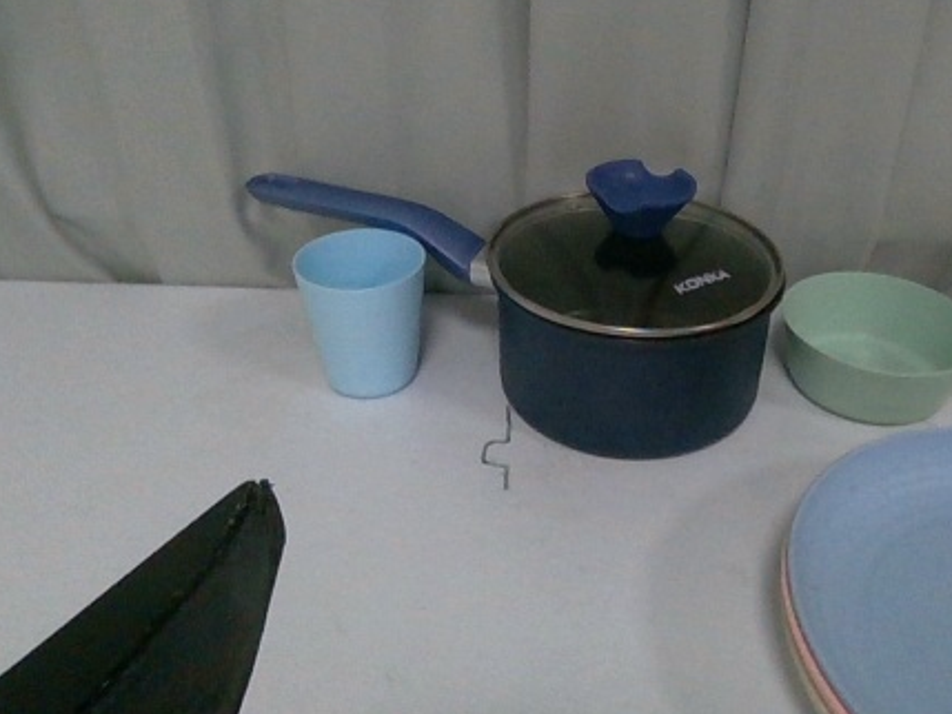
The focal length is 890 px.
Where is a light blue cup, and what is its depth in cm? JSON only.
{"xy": [345, 307], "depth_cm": 49.7}
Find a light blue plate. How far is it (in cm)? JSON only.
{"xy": [895, 533], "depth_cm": 44.2}
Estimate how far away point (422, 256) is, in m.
0.528
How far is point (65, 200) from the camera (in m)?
0.612
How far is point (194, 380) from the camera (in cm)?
55.9
